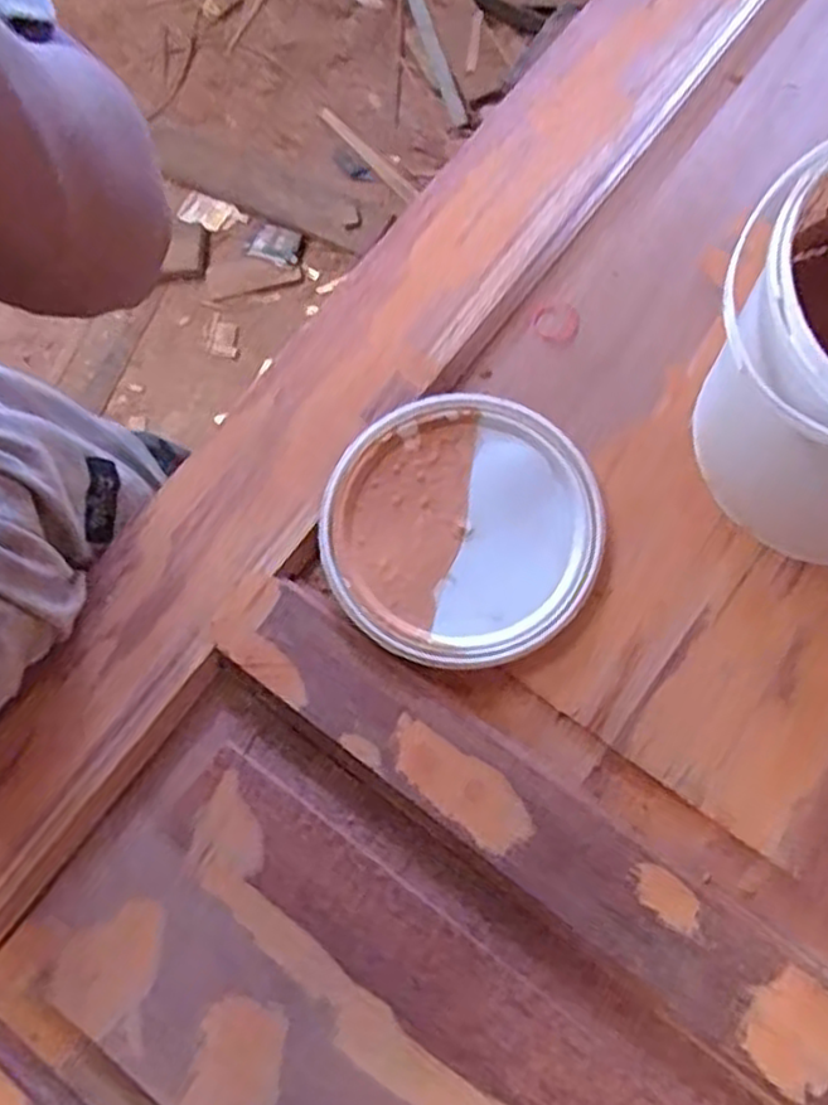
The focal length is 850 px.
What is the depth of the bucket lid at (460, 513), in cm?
55.3
